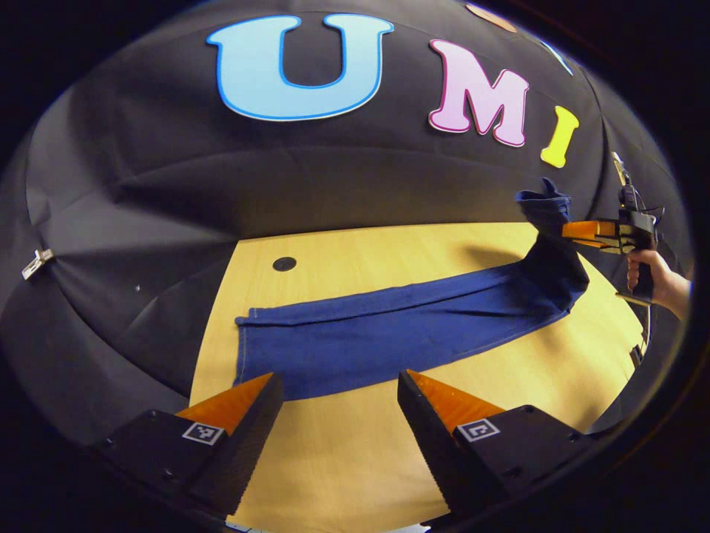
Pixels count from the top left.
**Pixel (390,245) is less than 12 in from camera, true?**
no

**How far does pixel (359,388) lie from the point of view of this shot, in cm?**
approximately 27.6 cm

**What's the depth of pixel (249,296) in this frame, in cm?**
approximately 41.9 cm

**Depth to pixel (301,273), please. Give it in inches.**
approximately 18.7 in

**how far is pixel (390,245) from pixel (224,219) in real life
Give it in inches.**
approximately 15.5 in

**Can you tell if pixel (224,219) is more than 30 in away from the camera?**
no

